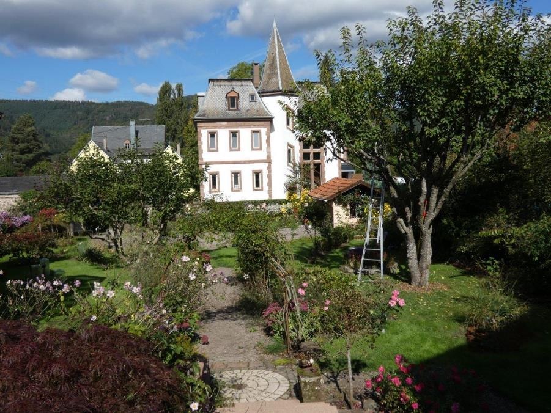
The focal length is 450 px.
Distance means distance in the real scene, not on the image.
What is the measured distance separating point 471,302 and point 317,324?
3.35m

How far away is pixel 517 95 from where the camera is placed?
10.3m

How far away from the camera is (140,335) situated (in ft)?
15.6

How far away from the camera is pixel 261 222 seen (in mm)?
9750

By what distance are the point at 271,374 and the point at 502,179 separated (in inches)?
403

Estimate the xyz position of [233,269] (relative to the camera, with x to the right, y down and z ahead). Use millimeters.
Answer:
(-1378, 2076, 15016)

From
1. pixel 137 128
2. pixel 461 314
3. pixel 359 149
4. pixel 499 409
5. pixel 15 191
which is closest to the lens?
pixel 499 409

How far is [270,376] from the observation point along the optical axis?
7008 mm

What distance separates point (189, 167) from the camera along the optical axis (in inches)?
498

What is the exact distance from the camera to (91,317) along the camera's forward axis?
15.4 ft

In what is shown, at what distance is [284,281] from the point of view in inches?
325

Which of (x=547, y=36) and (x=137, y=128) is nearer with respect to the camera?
(x=547, y=36)

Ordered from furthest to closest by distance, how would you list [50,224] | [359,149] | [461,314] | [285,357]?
[50,224], [359,149], [461,314], [285,357]

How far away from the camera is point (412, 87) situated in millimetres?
11070

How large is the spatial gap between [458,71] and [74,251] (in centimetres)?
1800

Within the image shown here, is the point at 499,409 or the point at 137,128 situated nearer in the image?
the point at 499,409

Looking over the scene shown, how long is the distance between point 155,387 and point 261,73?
120ft

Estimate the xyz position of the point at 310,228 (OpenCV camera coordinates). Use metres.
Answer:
(1.66, 1.04, 21.64)

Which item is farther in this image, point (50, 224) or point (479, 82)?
point (50, 224)

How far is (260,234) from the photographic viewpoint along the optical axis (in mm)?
9469

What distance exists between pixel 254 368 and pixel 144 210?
6.20 metres

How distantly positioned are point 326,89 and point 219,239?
5.10 m

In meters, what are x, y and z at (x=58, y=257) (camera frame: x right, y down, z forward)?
(-9.65, 2.27, 20.14)
